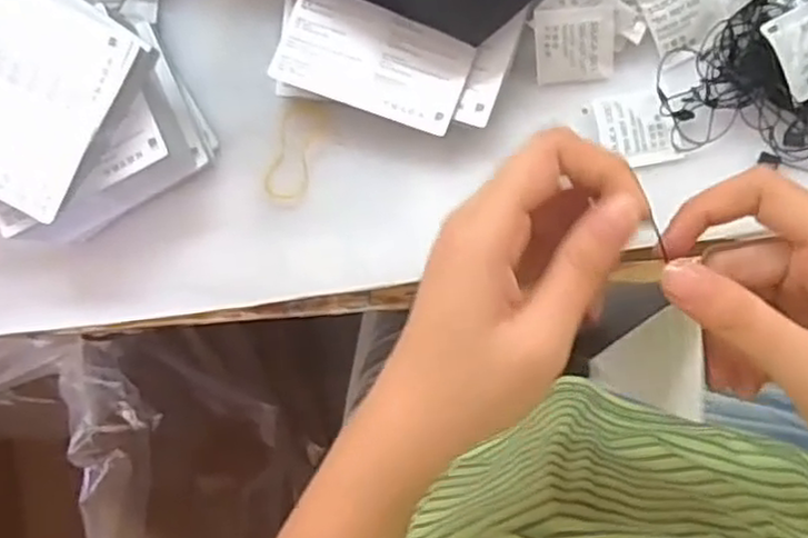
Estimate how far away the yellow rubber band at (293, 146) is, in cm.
43.4
